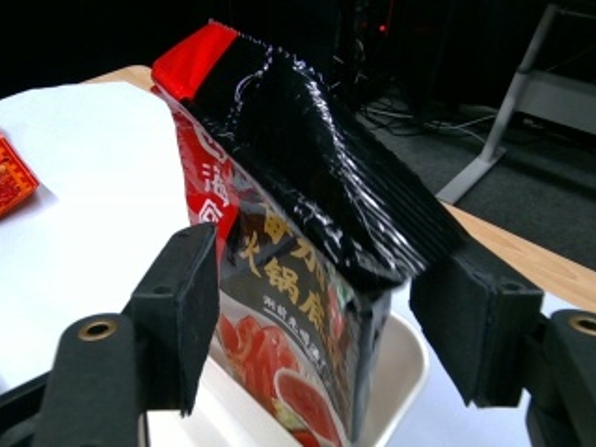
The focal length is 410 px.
How far away from the viewer does the spot at x=334, y=228 sit?
A. 8.7 cm
B. 22.1 cm
C. 13.9 cm
D. 5.4 cm
A.
How far away from the viewer does the spot at x=116, y=77 sit?
A. 16.0 cm
B. 61.6 cm
C. 39.3 cm
D. 25.1 cm
B.
How far away from the viewer does the spot at x=209, y=297 sit?
A. 5.5 cm
B. 3.4 cm
C. 8.8 cm
C.
How far away from the viewer does the spot at x=567, y=43 sit?
A. 697.5 cm
B. 153.6 cm
C. 254.3 cm
D. 421.2 cm
B.
How far away from the viewer does the spot at x=347, y=397 sit?
A. 26.6 cm
B. 12.9 cm
B.
How far away from the viewer does the spot at x=181, y=155 sit?
A. 11.9 cm
B. 19.9 cm
B.
How far off is the spot at x=405, y=159 from the spot at x=116, y=77?
A. 59.4 cm
B. 128.8 cm
B.
distance camera the spot at x=405, y=159
A. 168.4 cm
B. 81.0 cm
C. 38.9 cm
D. 18.7 cm
A.
